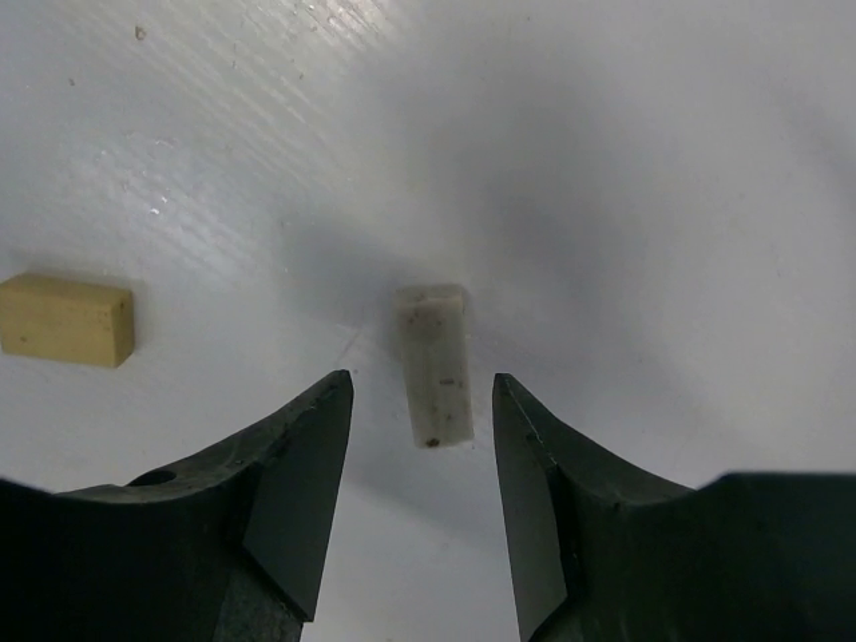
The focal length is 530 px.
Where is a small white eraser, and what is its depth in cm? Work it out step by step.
Location: (436, 364)
Opposite edges: (403, 367), (469, 363)
Size in pixels = sqrt((469 - 403)^2 + (367 - 363)^2) = 66 px
Real size ≈ 2.0 cm
Depth = focal length * real size / size in pixels = 530 * 2.0 / 66 = 16.1 cm
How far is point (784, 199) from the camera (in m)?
0.153
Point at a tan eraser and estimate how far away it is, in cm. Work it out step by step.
Location: (67, 318)
Opposite edges: (62, 361), (72, 273)
Size in pixels = sqrt((72 - 62)^2 + (361 - 273)^2) = 89 px
Real size ≈ 2.6 cm
Depth = focal length * real size / size in pixels = 530 * 2.6 / 89 = 15.5 cm
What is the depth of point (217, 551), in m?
0.062
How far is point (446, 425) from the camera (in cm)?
17.2
